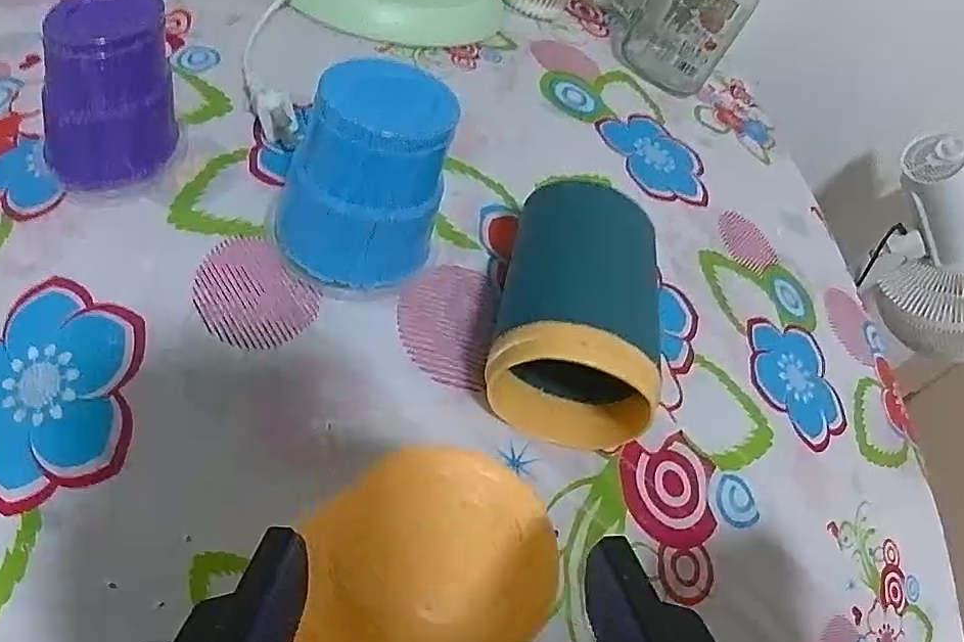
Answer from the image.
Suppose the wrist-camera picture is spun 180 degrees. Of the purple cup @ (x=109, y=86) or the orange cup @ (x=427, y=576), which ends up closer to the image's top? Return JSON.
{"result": "the orange cup"}
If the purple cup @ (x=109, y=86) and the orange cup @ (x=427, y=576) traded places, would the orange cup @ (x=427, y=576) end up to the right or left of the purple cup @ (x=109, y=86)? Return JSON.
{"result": "left"}
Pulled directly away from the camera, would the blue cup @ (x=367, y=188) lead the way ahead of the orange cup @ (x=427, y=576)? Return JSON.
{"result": "yes"}
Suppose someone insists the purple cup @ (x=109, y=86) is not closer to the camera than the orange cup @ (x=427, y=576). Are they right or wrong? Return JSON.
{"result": "right"}
